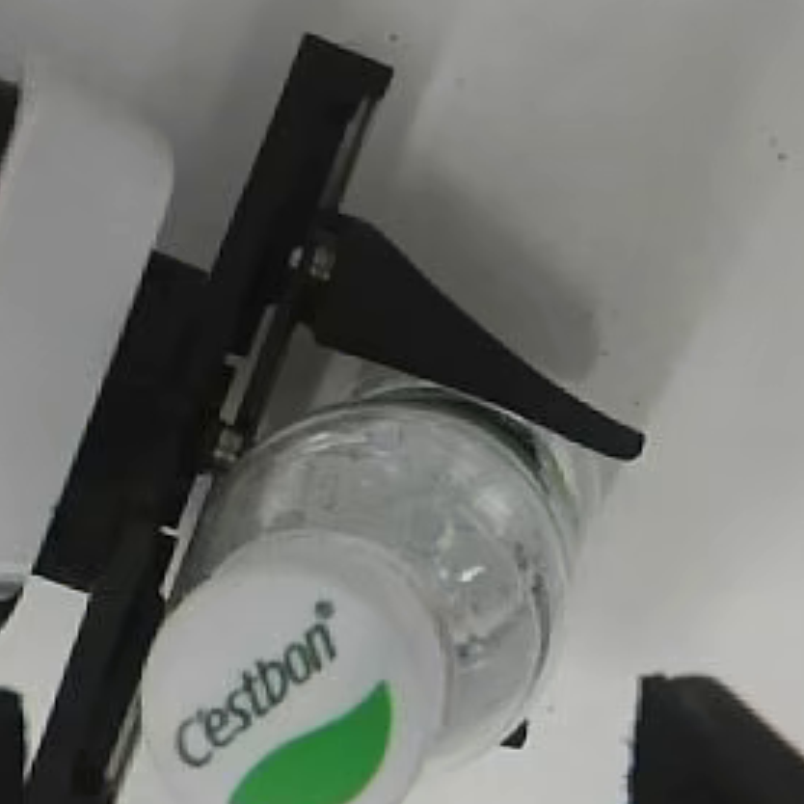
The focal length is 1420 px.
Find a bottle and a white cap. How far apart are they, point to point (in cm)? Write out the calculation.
Bottle: pixel (374, 582), depth ≈ 14.8 cm
White cap: pixel (296, 678), depth ≈ 14.4 cm
Gap across the image ≈ 1.2 cm
Depth gap = 14.8 - 14.4 = 0.4 cm
Total distance = √(gap across the image² + depth gap²) = √(1.2² + 0.4²) = 1.3 cm
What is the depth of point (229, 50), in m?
0.318
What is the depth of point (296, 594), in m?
0.144
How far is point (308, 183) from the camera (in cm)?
26.4
